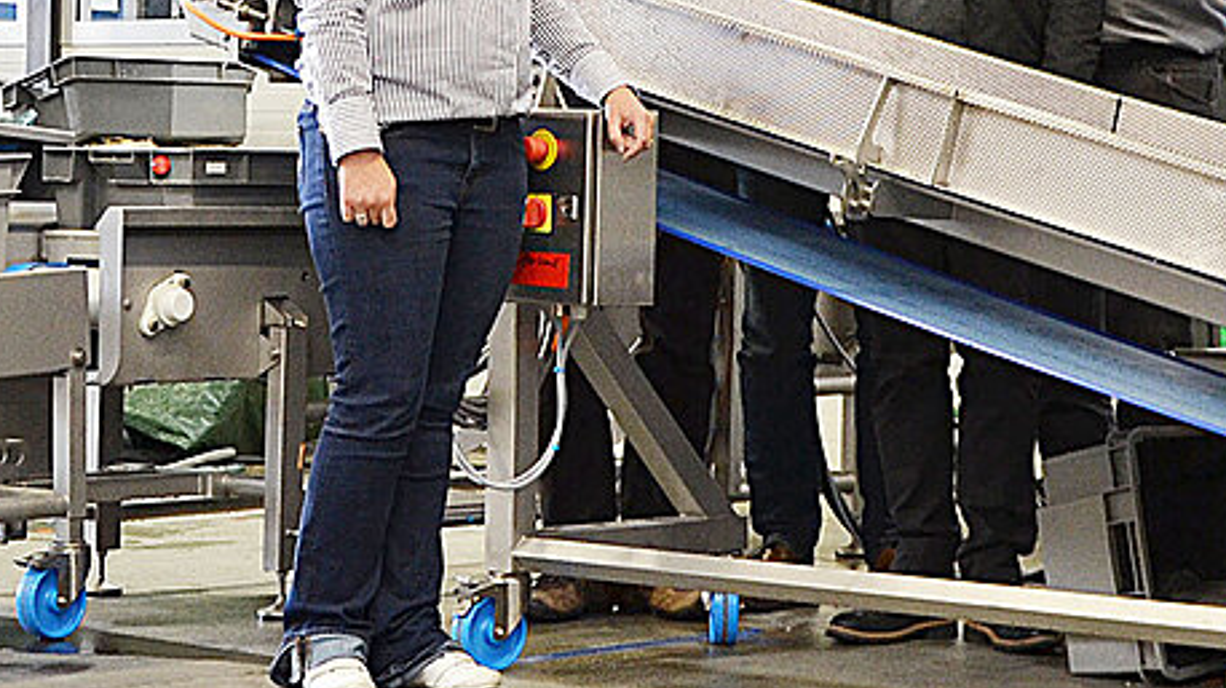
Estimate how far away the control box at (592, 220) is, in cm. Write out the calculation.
Edge pixels: (583, 110), (583, 306)
Physical size ≈ 25.9 cm
Size in the image = 306 − 110 = 196 px
Focal length ≈ 3090 px
Depth = focal length × physical size / size in the image = 3090 × 25.9 / 196 = 408.3 cm
